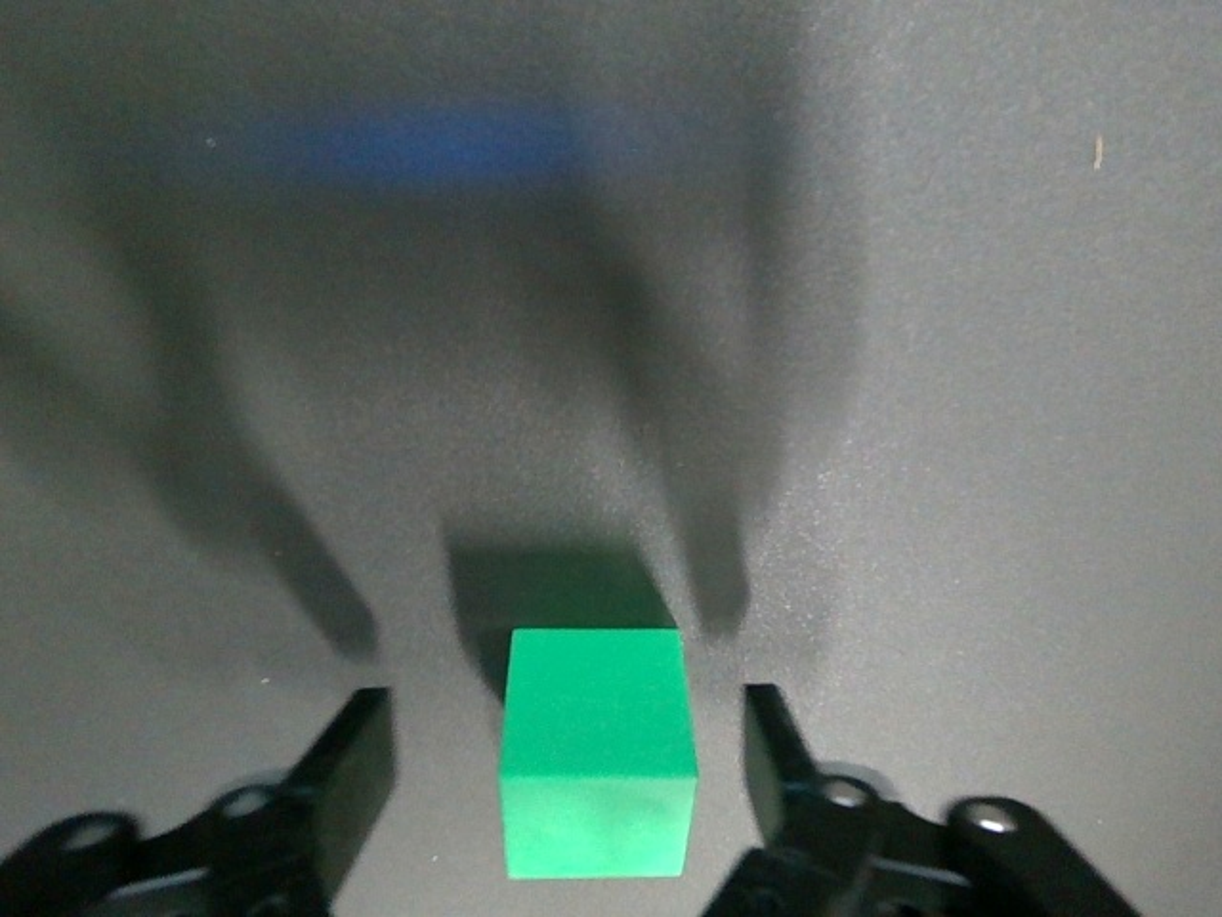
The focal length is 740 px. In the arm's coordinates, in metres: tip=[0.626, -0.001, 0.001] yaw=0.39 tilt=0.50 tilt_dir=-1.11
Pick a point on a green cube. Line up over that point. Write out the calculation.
Green cube: pixel (596, 744)
Going straight down, the gripper lands at: (570, 746)
Error right in the image ≈ 0.007 m
Error up in the image ≈ 0.026 m
Image right, in the arm's axes = (cos(yaw), sin(yaw)) = (cos(0.39), sin(0.39)) = (0.925, 0.380)
Image up, in the arm's axes = (-sin(yaw), cos(yaw)) = (-0.380, 0.925)
Move = error right * image right + error up * image up = 0.007 * (0.925, 0.380) + 0.026 * (-0.380, 0.925) = (-0.003, 0.027) m
Target = tip + move = (0.626, -0.001) + (-0.003, 0.027) = (0.623, 0.026) m
Distance to move = sqrt((-0.003)^2 + 0.027^2) = 0.027 m
Already lined up (within 0.02 m)? 0.027 >= 0.02, so no
